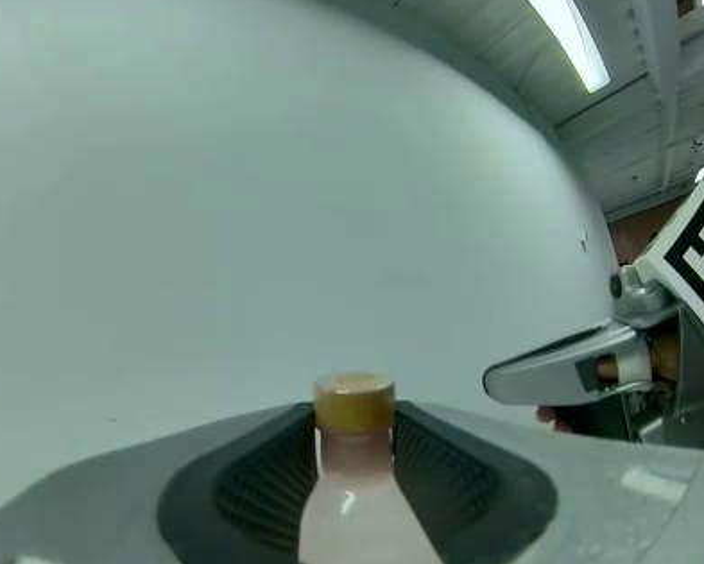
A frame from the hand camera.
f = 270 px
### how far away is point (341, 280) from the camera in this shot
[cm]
It's about 45.7 centimeters away.

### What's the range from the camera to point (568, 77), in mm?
It's roughly 1282 millimeters from the lens.

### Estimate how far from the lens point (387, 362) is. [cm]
Maybe 47.1 centimeters.

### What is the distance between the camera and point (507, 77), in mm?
Looks like 1356 millimeters.

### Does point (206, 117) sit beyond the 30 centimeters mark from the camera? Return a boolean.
True

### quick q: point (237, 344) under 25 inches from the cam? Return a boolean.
True

